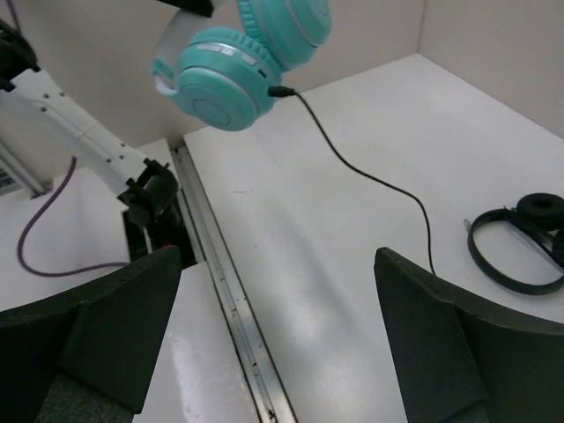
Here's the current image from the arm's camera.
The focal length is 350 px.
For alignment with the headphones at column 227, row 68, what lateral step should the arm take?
Left 4.1 cm

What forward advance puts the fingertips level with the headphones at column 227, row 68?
16.1 cm

